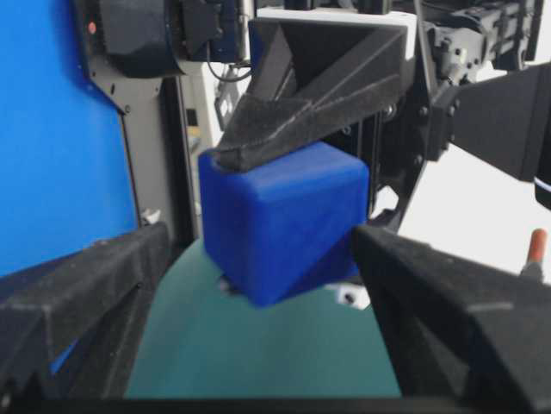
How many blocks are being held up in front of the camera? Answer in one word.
One

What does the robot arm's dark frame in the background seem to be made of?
It seems to be made of metal.

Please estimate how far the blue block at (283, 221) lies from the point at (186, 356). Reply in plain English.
I'd say 21.9 inches.

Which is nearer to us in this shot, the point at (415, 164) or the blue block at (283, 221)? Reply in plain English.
The blue block at (283, 221), by the look of it.

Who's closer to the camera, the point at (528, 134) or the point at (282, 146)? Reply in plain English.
The point at (282, 146) sits closer.

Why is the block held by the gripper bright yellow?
The block isn't yellow; it is blue.

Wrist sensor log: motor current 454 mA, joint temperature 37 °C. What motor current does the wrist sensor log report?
The log reports a motor current of 454 mA.

